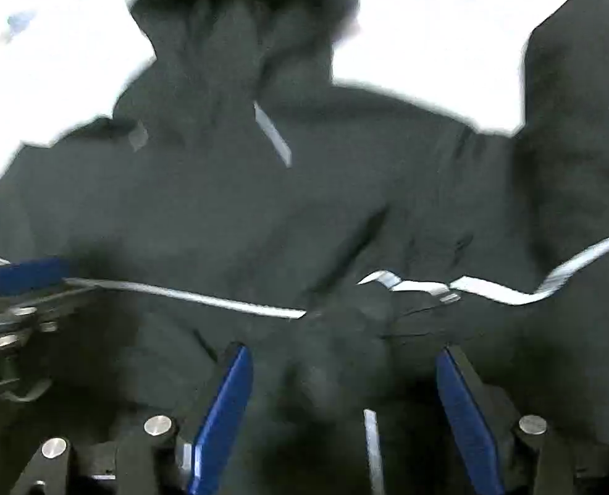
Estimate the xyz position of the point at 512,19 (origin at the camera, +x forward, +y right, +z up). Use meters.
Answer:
(0.344, 0.239, 0.275)

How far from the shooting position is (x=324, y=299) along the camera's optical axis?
8.03 inches

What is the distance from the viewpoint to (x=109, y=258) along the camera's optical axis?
0.823ft

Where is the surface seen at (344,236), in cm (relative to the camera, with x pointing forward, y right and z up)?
(22.1, 2.3, 0.6)

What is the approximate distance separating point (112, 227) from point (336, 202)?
169 millimetres

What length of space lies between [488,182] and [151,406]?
24.4 cm

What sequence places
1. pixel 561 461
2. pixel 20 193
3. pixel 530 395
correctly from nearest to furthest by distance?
pixel 561 461 → pixel 530 395 → pixel 20 193

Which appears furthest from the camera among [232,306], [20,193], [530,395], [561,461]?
[20,193]

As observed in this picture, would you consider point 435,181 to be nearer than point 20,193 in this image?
Yes

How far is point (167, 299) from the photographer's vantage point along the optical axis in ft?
0.742

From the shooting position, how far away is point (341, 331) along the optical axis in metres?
0.191

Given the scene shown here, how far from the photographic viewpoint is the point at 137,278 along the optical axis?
0.238 metres

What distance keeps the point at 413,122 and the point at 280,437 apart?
22.1 cm

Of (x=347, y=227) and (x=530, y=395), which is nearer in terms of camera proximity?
(x=530, y=395)

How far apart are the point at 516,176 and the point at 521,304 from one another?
90mm

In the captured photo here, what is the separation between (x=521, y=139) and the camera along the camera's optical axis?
22.0cm

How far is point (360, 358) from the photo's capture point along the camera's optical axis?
18.0 centimetres

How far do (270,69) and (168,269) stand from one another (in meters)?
0.193

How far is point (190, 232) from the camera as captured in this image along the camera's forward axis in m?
0.248

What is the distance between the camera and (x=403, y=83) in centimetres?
31.0

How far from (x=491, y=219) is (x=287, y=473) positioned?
0.175 meters

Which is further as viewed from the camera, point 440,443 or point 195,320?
point 195,320

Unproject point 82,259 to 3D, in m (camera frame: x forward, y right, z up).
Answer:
(0.256, -0.170, -0.008)
